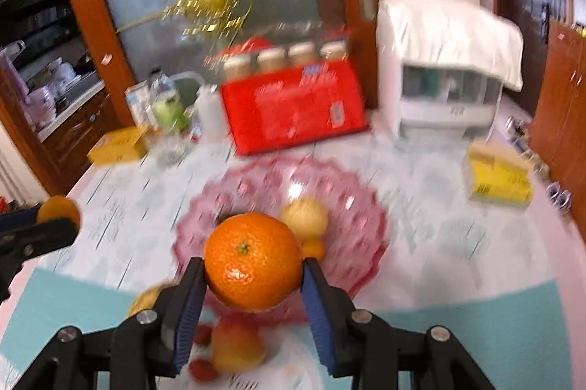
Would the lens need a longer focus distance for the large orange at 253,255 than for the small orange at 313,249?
No
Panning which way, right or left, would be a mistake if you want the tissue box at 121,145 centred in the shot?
Right
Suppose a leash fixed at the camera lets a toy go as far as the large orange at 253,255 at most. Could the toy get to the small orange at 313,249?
No
